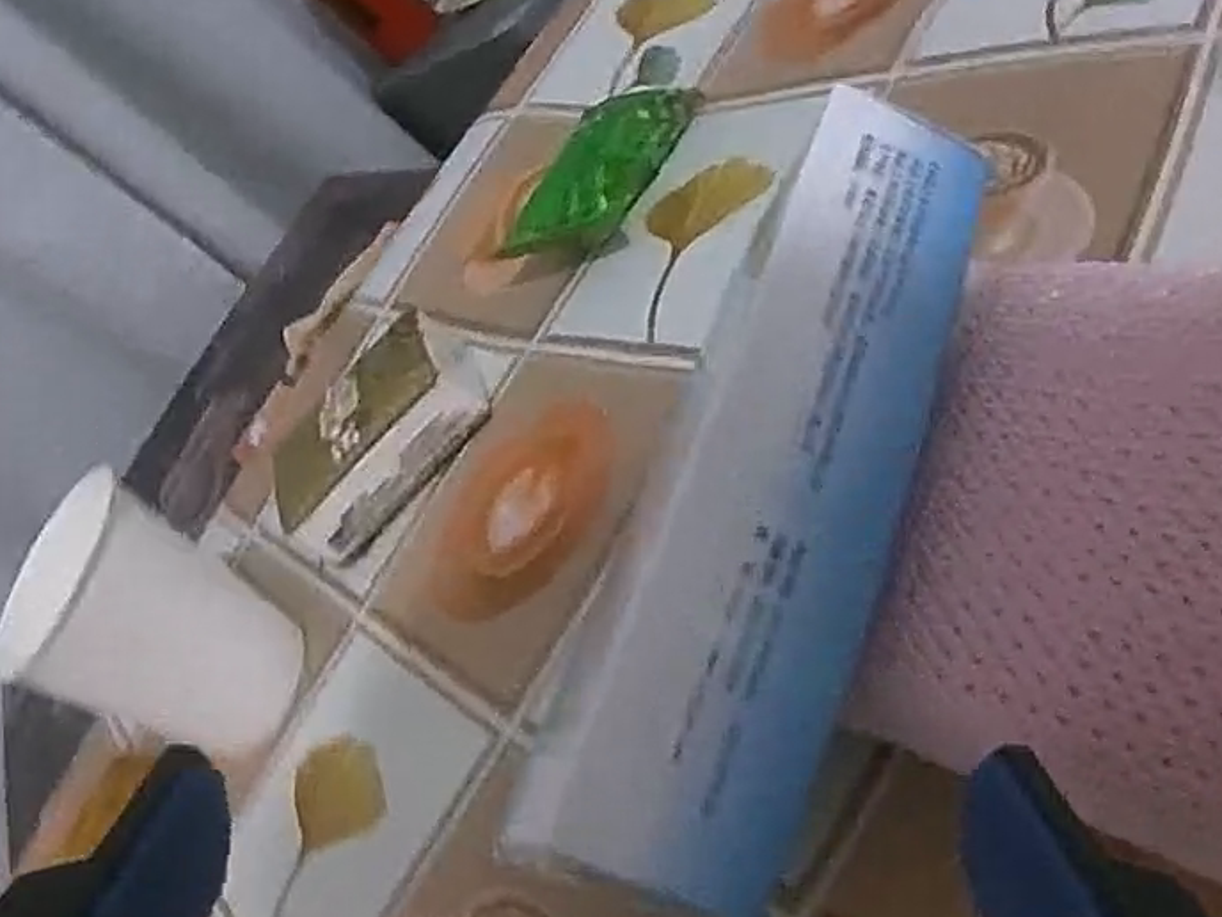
If this image were split down the middle into two tiles, which tile would lack the white paper cup, right or left? right
Which side of the green wrapper, left or right from the camera's view, is farther from the white paper cup for a hand to reach in? right
